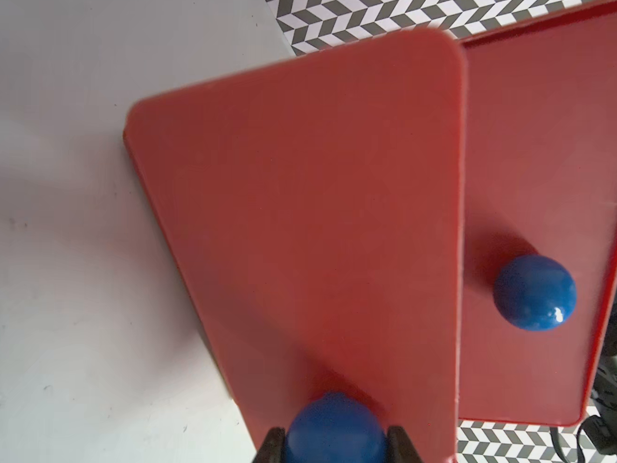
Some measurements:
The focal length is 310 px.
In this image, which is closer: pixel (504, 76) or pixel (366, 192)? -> pixel (366, 192)
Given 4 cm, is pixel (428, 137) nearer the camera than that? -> Nope.
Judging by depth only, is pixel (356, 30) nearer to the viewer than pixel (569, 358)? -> Nope.
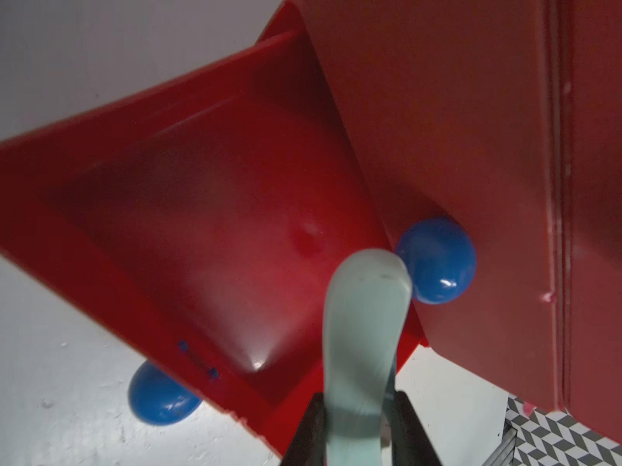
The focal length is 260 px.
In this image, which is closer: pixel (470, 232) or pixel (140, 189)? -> pixel (470, 232)
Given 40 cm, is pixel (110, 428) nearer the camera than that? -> Yep.
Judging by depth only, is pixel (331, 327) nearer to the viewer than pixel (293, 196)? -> Yep.
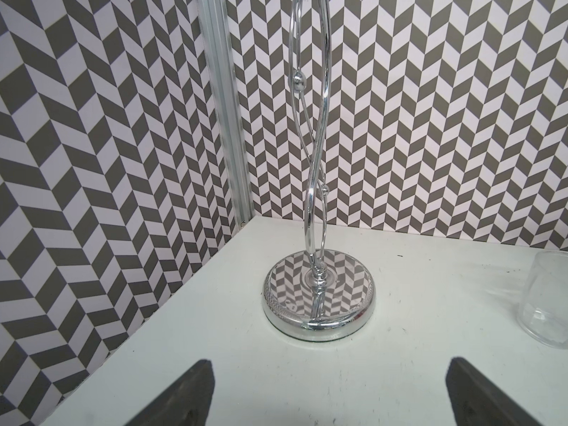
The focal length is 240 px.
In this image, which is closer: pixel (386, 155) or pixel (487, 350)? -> pixel (487, 350)
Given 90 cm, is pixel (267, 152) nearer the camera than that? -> Yep.
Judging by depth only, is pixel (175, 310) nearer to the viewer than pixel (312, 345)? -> Nope.
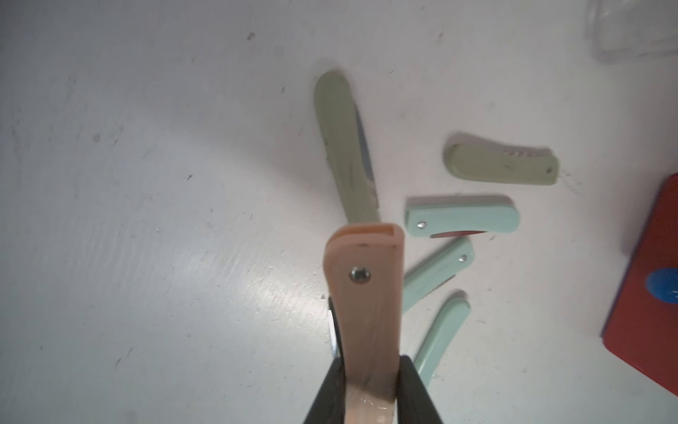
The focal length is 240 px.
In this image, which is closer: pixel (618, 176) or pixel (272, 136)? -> pixel (272, 136)
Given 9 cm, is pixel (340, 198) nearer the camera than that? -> Nope.
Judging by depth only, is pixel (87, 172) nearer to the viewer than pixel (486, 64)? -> Yep.
